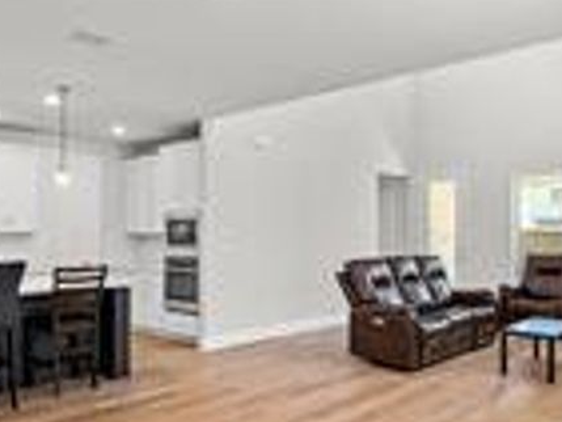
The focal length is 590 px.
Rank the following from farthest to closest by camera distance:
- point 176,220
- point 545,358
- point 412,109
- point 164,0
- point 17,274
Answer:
point 412,109 → point 176,220 → point 545,358 → point 17,274 → point 164,0

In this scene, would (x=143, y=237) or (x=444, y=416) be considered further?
(x=143, y=237)

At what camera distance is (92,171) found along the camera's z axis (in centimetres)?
774

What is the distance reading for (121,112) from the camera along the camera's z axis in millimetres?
6452

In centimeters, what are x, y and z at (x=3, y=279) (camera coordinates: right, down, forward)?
(-198, 50, 426)

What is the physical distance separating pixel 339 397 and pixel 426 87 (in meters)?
6.39

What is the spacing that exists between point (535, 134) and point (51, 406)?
7.04 m

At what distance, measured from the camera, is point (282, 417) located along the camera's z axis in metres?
4.02

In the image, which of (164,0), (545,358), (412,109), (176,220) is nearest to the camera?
(164,0)

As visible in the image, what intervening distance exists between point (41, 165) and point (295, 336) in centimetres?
372

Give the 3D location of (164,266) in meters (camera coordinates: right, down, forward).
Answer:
(-1.40, 0.69, 7.17)

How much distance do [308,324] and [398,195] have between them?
3143mm

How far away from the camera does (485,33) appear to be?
12.7 ft

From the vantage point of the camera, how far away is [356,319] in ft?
19.2

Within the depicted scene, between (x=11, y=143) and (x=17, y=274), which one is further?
(x=11, y=143)

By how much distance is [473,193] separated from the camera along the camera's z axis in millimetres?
8857

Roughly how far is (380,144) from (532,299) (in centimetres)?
321

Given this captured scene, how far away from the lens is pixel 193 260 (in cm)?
669

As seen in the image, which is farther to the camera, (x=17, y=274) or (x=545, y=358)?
(x=545, y=358)

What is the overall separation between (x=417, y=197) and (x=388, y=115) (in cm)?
143

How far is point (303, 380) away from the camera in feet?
16.5

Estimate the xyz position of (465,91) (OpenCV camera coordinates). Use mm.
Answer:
(2867, -1841, 9071)

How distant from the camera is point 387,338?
5.43m
